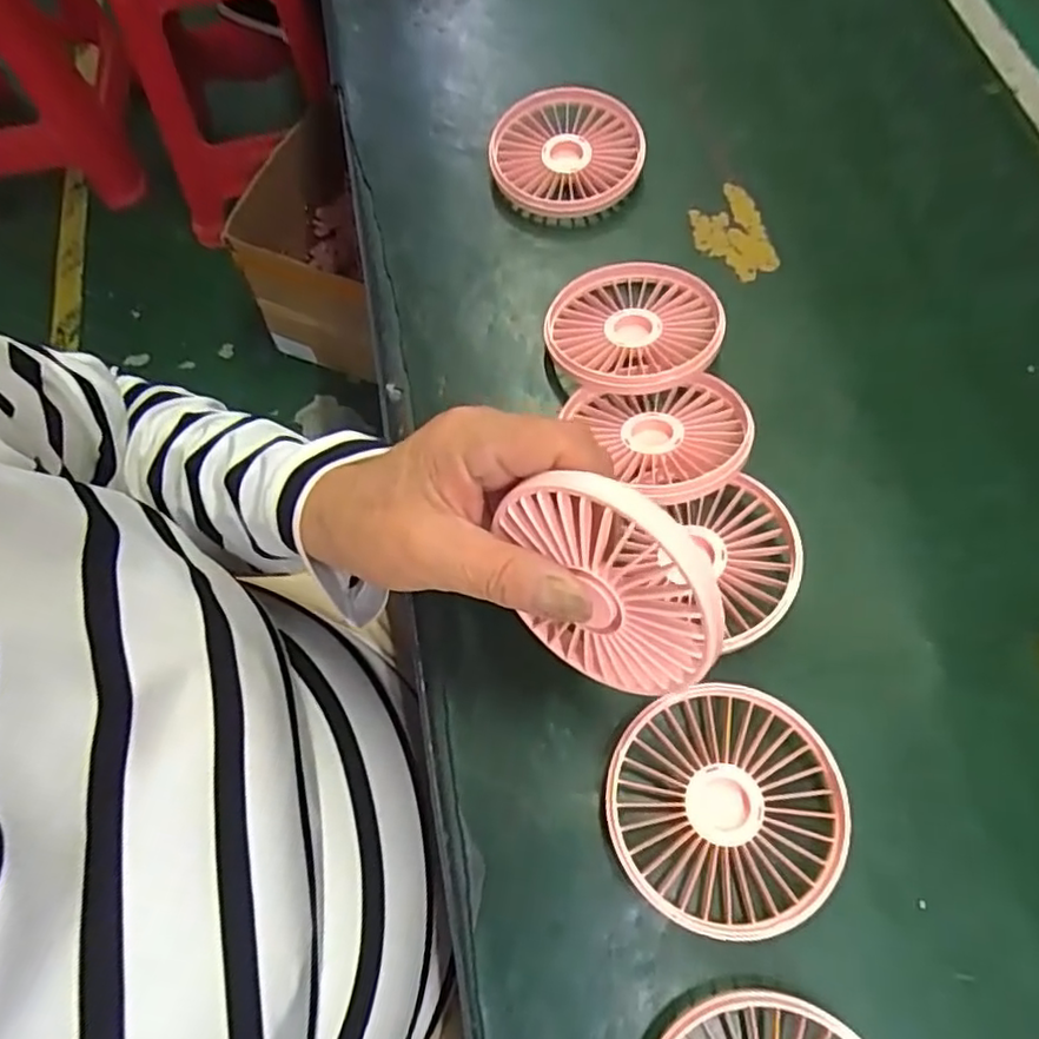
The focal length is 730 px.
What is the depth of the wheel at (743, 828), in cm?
28.4
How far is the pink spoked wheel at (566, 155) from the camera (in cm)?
43.3
